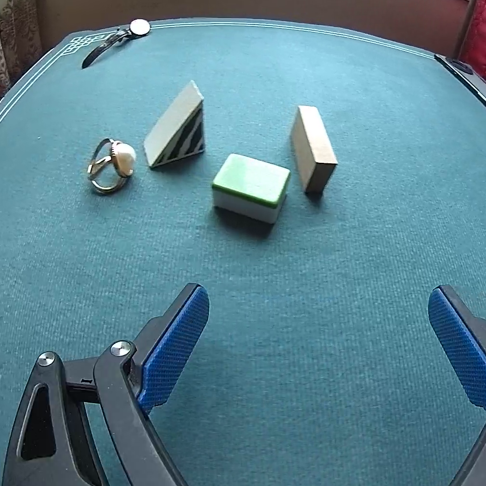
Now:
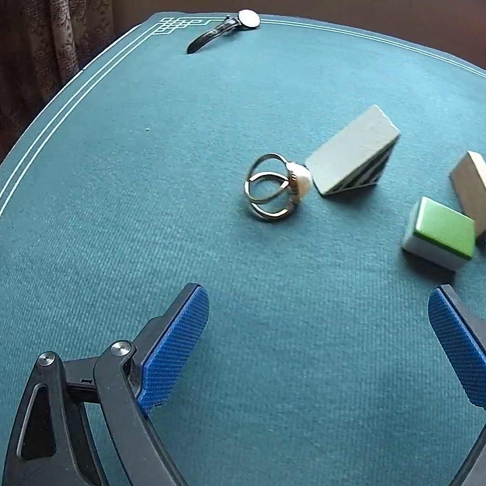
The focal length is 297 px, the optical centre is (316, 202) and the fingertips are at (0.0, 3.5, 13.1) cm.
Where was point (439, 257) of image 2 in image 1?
[248, 210]
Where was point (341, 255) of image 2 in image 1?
[155, 216]
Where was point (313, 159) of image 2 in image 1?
[149, 139]
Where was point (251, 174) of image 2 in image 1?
[94, 158]
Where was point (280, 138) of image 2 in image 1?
[130, 127]
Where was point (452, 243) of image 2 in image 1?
[256, 193]
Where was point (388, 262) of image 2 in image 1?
[198, 219]
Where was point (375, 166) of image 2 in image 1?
[191, 134]
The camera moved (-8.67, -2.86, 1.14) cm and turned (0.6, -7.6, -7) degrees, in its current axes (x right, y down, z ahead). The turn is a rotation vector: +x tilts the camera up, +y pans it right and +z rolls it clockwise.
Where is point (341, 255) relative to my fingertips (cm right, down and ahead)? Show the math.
Match in image 1: (155, 216)
Lens distortion: too large to triangulate
Depth ≈ 15.6 cm
Right of the camera = (x − centre x) × depth / focal length = (341 − 316) × 15.6 / 297 = 1.3 cm
Down from the camera = (y − centre y) × depth / focal length = (255 − 202) × 15.6 / 297 = 2.8 cm
Offset = (right, down, depth) − fingertips = (1.3, 2.8, 15.6) − (0.0, 3.5, 13.1) = (1.3, -0.7, 2.5) cm
Would the fingertips close on that exact spot? no
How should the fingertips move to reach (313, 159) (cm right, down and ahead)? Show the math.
Match in image 1: (149, 139)
Lens distortion: too large to triangulate
Depth ≈ 18.8 cm
Right of the camera = (x − centre x) × depth / focal length = (313 − 316) × 18.8 / 297 = -0.2 cm
Down from the camera = (y − centre y) × depth / focal length = (159 − 202) × 18.8 / 297 = -2.7 cm
Offset = (right, down, depth) − fingertips = (-0.2, -2.7, 18.8) − (0.0, 3.5, 13.1) = (-0.2, -6.2, 5.7) cm
Would the fingertips close on that exact spot? no
